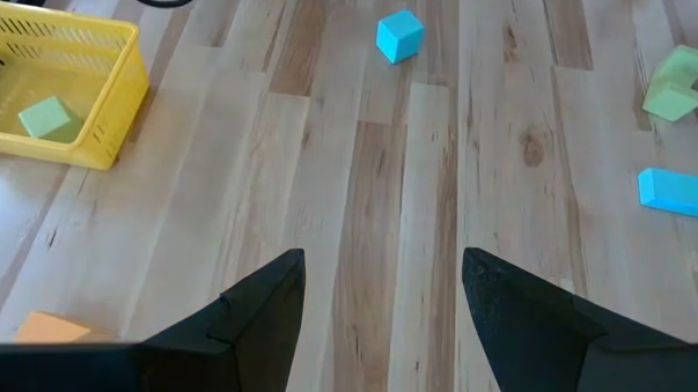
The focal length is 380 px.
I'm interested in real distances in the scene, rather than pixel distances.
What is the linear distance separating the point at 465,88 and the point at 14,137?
0.35 metres

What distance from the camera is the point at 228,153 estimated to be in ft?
1.03

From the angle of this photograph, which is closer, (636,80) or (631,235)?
(631,235)

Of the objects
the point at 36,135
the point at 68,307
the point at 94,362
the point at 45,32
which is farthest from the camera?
the point at 45,32

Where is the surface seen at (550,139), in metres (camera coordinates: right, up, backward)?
(0.179, 0.050, -0.329)

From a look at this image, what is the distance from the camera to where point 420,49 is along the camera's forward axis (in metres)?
0.37

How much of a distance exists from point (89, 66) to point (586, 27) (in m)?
0.48

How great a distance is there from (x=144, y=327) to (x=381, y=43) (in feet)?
1.01

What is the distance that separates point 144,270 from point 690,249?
0.42 m

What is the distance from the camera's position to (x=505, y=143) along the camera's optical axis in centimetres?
32.5

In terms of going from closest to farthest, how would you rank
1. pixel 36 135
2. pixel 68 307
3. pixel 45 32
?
1. pixel 68 307
2. pixel 36 135
3. pixel 45 32

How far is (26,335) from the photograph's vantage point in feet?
0.74

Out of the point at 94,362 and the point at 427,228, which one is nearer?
the point at 94,362

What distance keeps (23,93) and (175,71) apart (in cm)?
12.6

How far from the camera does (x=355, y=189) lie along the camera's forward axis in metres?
0.30

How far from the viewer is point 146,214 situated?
0.29 metres

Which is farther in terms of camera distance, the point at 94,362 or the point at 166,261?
the point at 166,261

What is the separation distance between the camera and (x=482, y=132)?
330 mm

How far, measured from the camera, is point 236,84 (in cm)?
34.4

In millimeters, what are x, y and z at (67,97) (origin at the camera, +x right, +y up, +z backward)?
(-244, 85, -327)

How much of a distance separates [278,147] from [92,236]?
15.6 cm

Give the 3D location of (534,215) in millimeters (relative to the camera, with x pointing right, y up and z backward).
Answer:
(149, -16, -298)

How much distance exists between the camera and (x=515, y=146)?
12.79 inches
